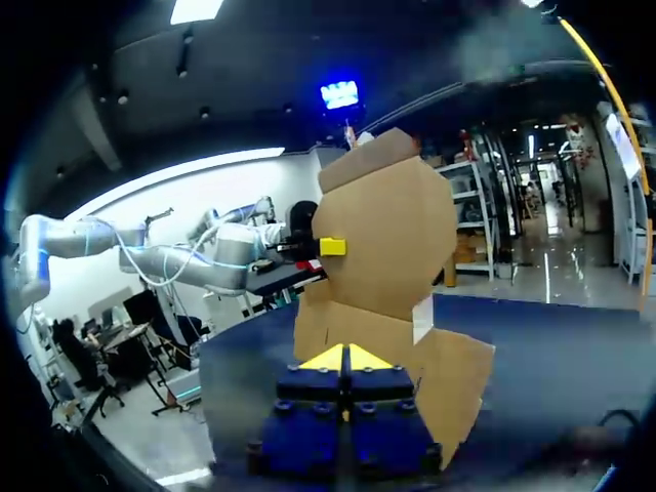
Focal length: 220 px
Q: Estimate the camera's range to the spot at <515, 272>. Use m. Digits only.
A: 2.10
Q: How much distance separates the camera from the spot at <399, 219>, in m? Digits only.
A: 0.23
Q: Is the spot at <310, 166> nearer than 5.1 m to the camera or not? (Y/N)
A: Y
Q: So how far is the spot at <284, 178> from the spot at <515, 272>, in m? Digits only.
A: 3.81
